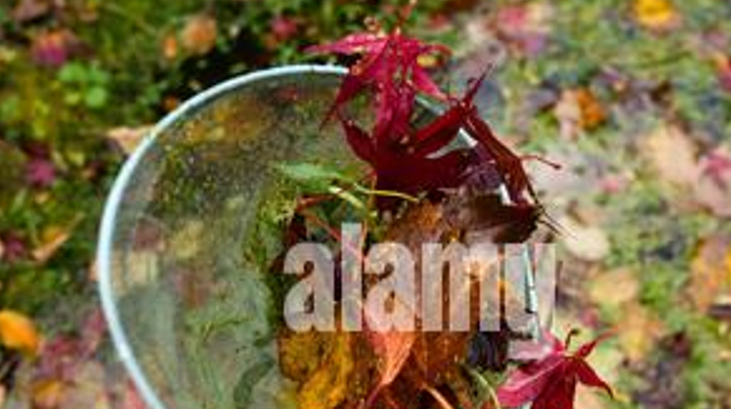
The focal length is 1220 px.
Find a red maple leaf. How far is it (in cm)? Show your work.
Location: (385, 76)
Edge pixels: (337, 41), (443, 96)
Size in the image = √((443 − 337)² + (96 − 41)²) = 119 px
Actual size ≈ 5.9 cm
Depth = focal length × actual size ÷ size in the image = 1220 × 5.9 ÷ 119 = 60.5 cm
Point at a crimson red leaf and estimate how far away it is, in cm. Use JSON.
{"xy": [551, 382], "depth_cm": 61.9}
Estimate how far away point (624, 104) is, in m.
1.230
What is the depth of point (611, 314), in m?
1.112
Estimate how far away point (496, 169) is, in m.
0.614
